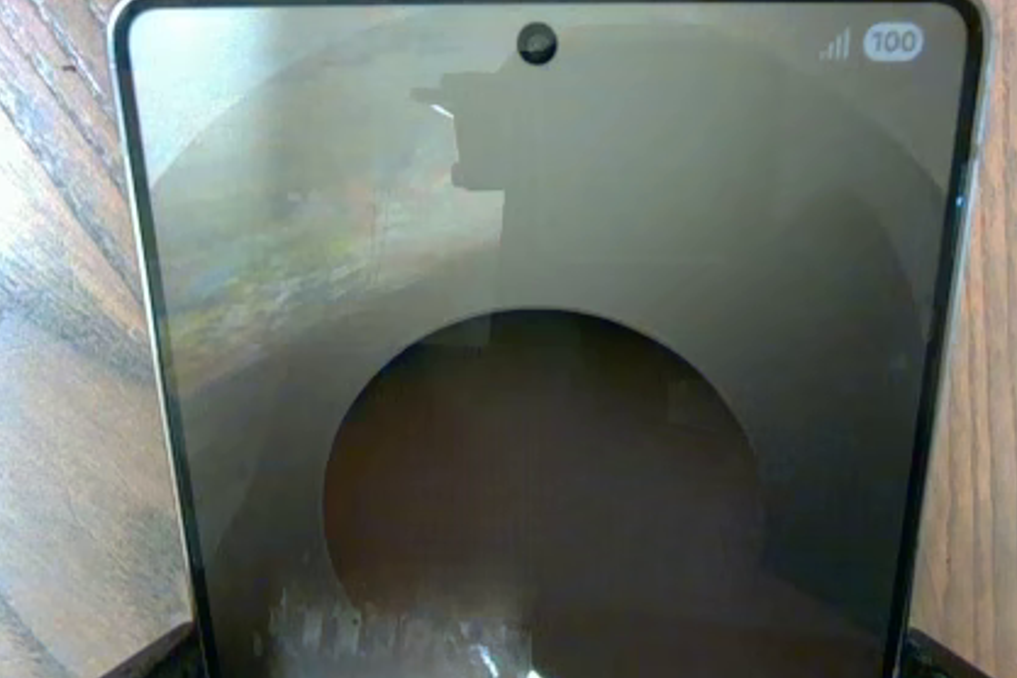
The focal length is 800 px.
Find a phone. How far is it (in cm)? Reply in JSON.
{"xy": [552, 218], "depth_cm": 7.8}
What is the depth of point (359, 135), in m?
0.076
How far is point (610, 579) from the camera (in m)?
0.090
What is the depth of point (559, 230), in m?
0.078
